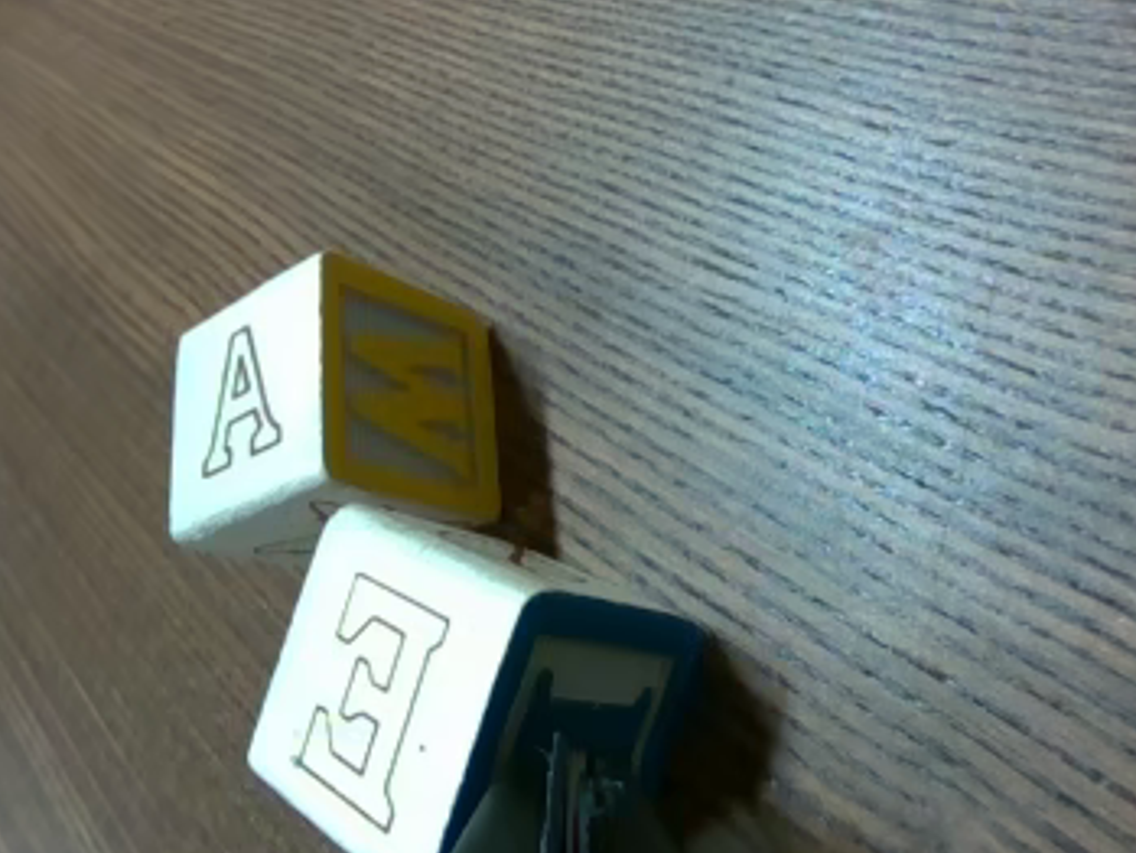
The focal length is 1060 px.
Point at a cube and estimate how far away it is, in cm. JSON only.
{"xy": [336, 369], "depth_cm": 12.2}
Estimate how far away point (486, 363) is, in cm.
14.4
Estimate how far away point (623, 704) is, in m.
0.10
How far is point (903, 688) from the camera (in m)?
0.10
